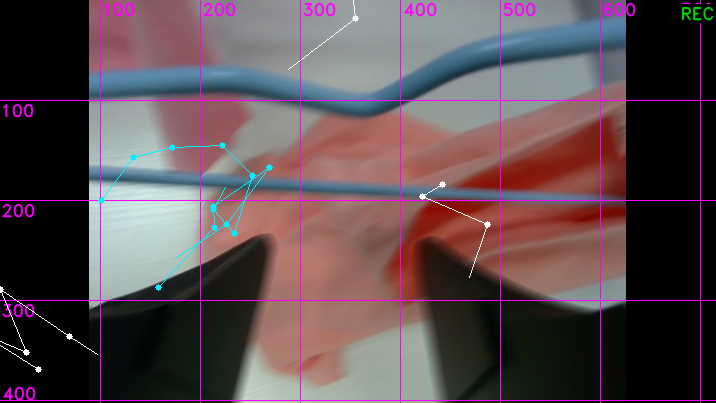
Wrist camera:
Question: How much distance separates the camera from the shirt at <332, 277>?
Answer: Roughly 269mm

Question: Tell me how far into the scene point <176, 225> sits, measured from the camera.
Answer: Roughly 314mm

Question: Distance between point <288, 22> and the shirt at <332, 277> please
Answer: Roughly 303mm

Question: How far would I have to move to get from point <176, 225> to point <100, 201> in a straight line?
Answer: Roughly 68mm

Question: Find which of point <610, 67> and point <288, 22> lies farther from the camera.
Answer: Point <610, 67>

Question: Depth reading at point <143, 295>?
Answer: Roughly 81mm

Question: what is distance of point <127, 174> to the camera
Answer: Roughly 306mm

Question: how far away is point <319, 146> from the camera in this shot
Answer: Roughly 362mm

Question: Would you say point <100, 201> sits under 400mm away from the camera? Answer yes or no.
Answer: Yes

